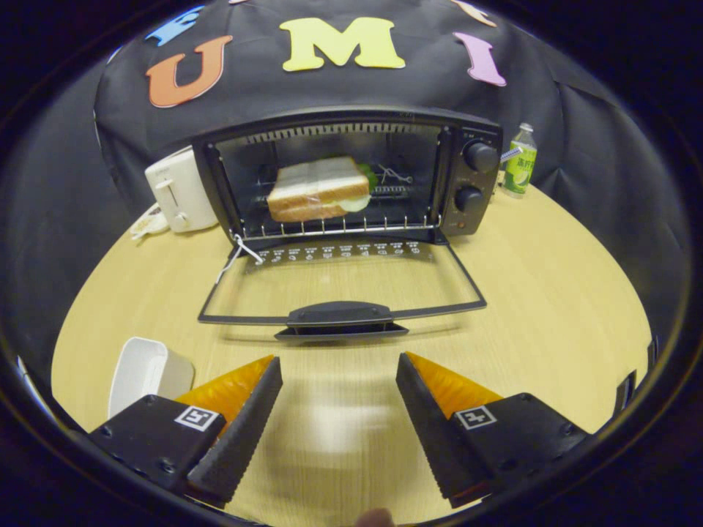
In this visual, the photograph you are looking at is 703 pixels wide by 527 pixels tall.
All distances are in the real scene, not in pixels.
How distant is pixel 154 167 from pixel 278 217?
0.27 m

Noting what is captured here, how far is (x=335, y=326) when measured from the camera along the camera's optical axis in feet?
0.57

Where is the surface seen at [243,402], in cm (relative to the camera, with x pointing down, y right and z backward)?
(7.5, -5.0, -8.2)

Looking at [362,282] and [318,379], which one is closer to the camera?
[318,379]

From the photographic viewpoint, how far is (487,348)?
0.600 feet

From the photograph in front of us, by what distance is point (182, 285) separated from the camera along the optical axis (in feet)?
0.83

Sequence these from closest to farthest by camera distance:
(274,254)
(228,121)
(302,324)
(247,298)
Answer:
(302,324)
(247,298)
(274,254)
(228,121)

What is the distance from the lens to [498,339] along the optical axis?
18.8cm

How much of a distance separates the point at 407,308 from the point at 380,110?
222mm

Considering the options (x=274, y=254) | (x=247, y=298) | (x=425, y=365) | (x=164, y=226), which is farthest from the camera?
(x=164, y=226)

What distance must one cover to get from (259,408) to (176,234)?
41.3cm

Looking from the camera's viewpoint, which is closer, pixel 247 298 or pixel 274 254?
pixel 247 298

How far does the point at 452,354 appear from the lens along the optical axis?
0.18 m

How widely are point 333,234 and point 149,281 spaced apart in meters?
0.29

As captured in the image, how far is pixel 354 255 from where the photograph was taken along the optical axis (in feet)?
0.94

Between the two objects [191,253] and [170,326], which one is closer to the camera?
[170,326]

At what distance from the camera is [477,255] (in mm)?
275

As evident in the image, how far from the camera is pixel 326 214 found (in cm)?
23.2

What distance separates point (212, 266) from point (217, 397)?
24.6 centimetres

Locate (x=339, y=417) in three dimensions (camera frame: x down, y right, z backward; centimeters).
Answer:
(13.8, -0.8, -14.5)

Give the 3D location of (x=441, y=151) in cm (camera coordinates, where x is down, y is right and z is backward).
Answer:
(-13.2, 9.4, -20.4)

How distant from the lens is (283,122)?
0.18 meters

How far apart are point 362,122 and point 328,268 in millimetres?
186
